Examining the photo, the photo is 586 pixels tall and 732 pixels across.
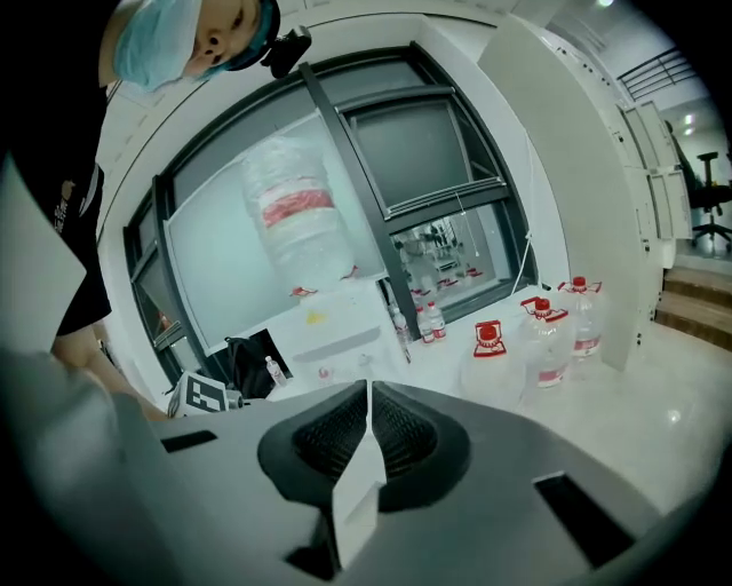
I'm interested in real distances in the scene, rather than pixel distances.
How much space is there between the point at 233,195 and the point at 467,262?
195.7cm

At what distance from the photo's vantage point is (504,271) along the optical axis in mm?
1280

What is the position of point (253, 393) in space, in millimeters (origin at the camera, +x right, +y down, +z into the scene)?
(-773, 677, 924)

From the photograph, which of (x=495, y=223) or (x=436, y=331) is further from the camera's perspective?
(x=495, y=223)

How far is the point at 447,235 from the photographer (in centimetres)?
126.3

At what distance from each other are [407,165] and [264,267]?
1205mm

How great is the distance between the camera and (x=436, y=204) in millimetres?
937

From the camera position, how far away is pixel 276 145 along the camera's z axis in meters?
0.360

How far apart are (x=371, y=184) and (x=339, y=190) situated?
206mm

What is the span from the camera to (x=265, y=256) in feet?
3.536

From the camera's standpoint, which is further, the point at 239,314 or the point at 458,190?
the point at 239,314

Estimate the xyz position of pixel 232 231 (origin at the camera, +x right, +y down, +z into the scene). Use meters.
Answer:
(-1.013, -0.440, 1.047)

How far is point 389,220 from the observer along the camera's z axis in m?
0.951

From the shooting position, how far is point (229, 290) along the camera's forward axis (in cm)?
112.3

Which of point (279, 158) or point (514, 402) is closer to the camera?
point (279, 158)

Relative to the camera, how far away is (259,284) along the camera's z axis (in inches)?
43.76

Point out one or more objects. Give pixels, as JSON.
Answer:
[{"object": "thin white paper cup", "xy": [364, 482]}]

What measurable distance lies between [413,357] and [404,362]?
485mm
